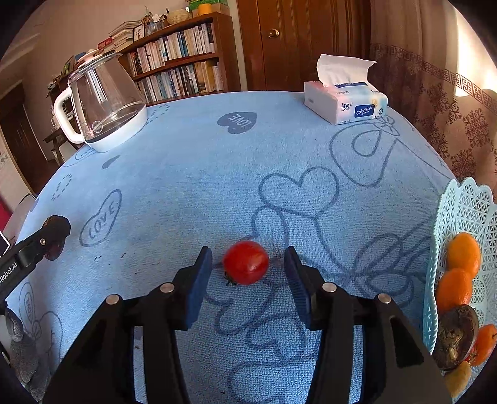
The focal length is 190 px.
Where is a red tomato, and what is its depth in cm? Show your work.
Pixel: (245, 263)
Opposite edges: (230, 278), (261, 246)
Size in pixels = sqrt((261 - 230)**2 + (278 - 246)**2) = 45 px
Physical size ~ 2.8 cm
Depth = focal length * physical size / size in pixels = 190 * 2.8 / 45 = 11.8 cm
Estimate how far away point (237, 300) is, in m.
0.115
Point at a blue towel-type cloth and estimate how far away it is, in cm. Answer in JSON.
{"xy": [214, 171], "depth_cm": 19.7}
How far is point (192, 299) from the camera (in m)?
0.074
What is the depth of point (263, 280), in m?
0.121
